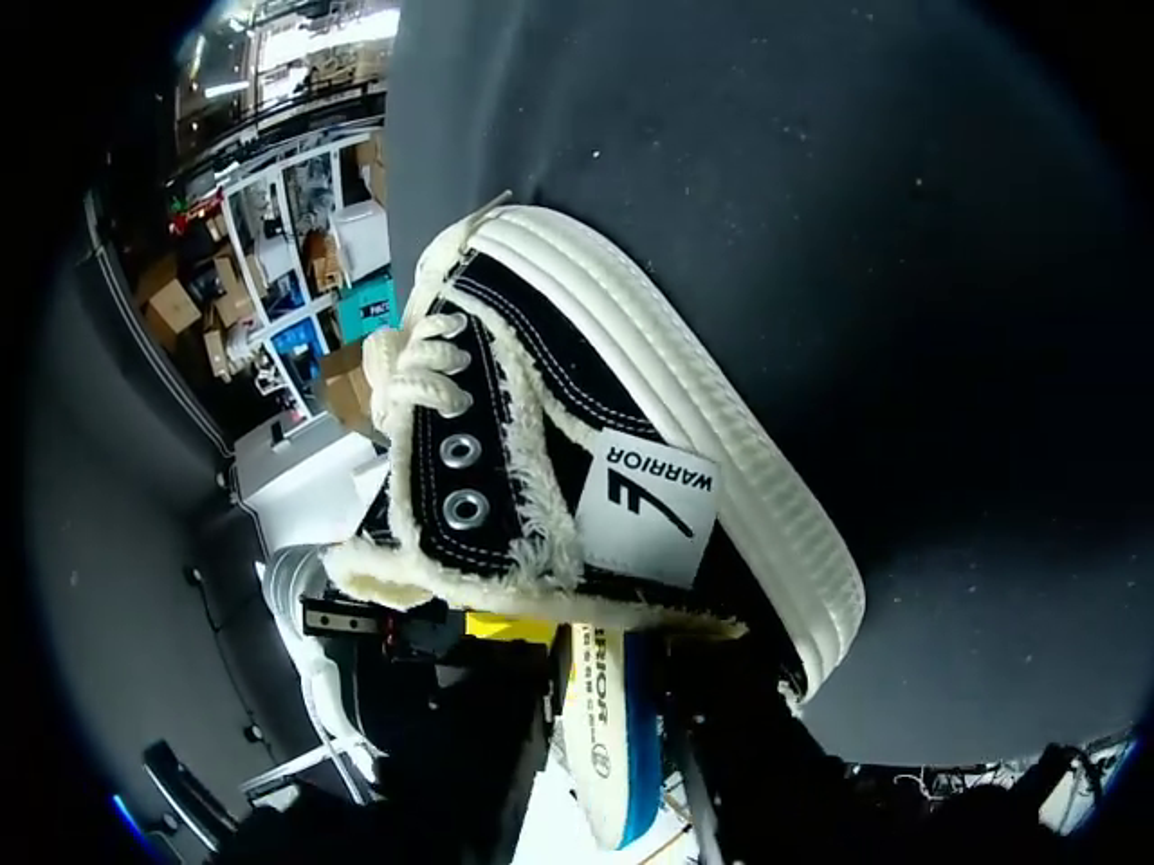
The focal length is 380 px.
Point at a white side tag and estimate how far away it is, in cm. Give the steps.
Location: (646, 512)
Edges: (629, 575), (664, 445)
Apparent size = sqrt((664 - 629)^2 + (575 - 445)^2) = 135 px
Physical size ≈ 3.3 cm
Distance = focal length * physical size / apparent size = 380 * 3.3 / 135 = 9.3 cm
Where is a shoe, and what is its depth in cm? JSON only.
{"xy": [563, 424], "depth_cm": 10.2}
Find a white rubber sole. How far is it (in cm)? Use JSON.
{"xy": [787, 539], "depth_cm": 9.0}
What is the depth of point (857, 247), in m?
0.061
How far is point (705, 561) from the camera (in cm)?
8.8
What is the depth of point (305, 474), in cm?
251.2
